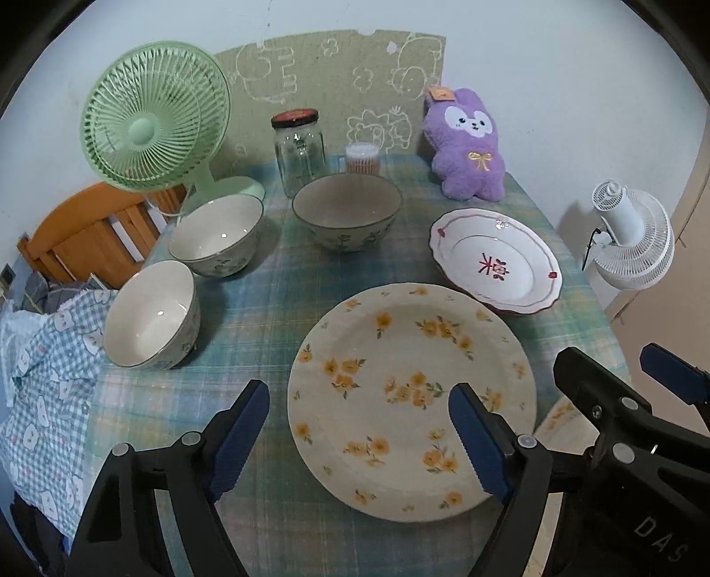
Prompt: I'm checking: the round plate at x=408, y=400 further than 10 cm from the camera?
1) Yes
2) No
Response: 1

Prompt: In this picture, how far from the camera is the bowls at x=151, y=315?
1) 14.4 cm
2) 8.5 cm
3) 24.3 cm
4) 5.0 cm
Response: 3

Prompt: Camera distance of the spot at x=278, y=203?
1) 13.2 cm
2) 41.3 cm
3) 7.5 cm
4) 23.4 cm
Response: 2

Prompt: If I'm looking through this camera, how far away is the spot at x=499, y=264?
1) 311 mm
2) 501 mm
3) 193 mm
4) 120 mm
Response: 1

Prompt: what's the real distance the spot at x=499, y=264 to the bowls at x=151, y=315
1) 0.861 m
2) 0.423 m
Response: 2

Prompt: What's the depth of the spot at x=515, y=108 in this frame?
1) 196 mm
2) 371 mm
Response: 2

